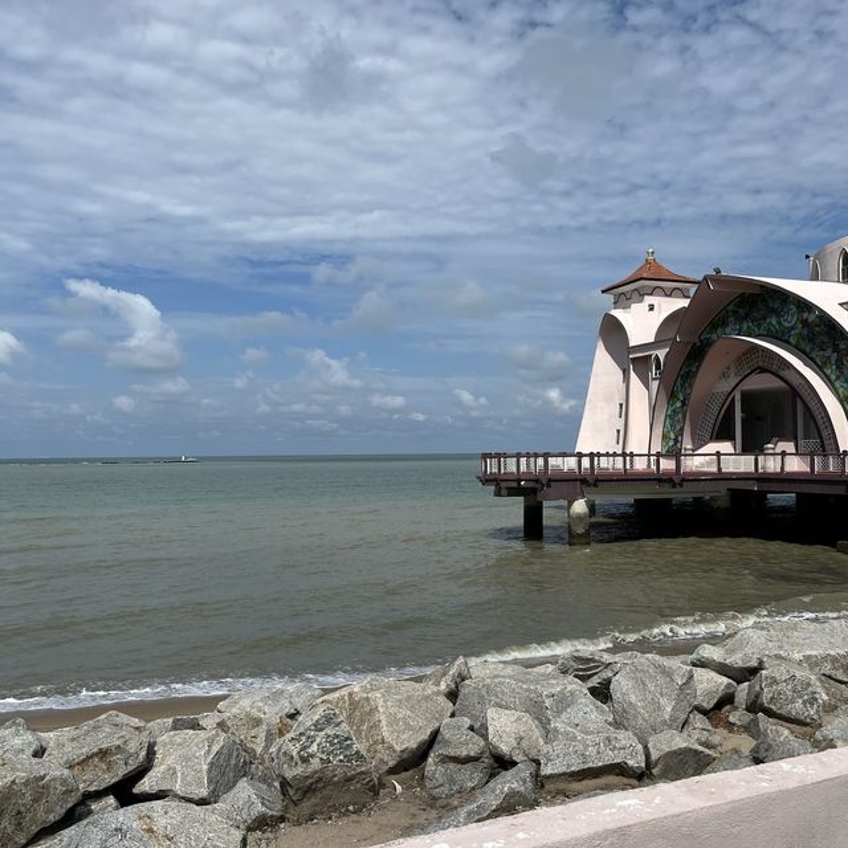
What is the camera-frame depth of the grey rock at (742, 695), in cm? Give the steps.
Edge pixels: (744, 682), (740, 709)
Real span across the line of sight ≈ 24.0 cm
Span in the image = √((744 - 740)² + (709 - 682)²) = 27 px
Focal length ≈ 850 px
Distance = focal length · real span / span in the image = 850 · 24.0 / 27 = 755.6 cm
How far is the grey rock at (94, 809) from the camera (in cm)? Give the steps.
Edge pixels: (69, 816), (118, 800)
Real span across the line of sight ≈ 32.4 cm
Span in the image = √((118 - 69)² + (816 - 800)²) = 52 px
Distance = focal length · real span / span in the image = 850 · 32.4 / 52 = 529.6 cm
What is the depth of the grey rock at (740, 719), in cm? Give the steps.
Edge pixels: (727, 717), (754, 717)
Real span across the line of sight ≈ 22.4 cm
Span in the image = 754 - 727 = 27 px
Distance = focal length · real span / span in the image = 850 · 22.4 / 27 = 705.2 cm
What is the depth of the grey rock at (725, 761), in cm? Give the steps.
Edge pixels: (702, 772), (755, 763)
Real span across the line of sight ≈ 37.0 cm
Span in the image = √((755 - 702)² + (772 - 763)²) = 54 px
Distance = focal length · real span / span in the image = 850 · 37.0 / 54 = 582.4 cm
